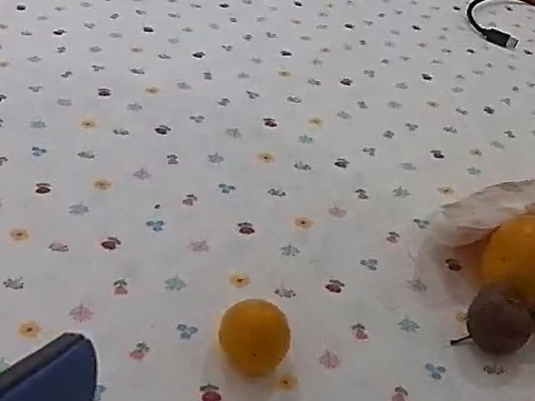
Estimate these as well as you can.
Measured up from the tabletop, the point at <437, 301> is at zero centimetres.
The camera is eighteen centimetres above the tabletop.
